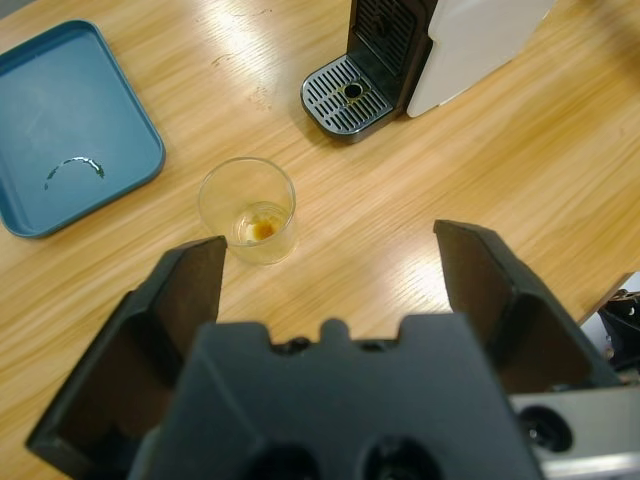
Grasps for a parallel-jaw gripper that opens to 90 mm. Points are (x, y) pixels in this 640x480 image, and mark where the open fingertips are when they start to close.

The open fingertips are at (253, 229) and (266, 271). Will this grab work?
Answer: Yes

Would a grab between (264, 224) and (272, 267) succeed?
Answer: Yes

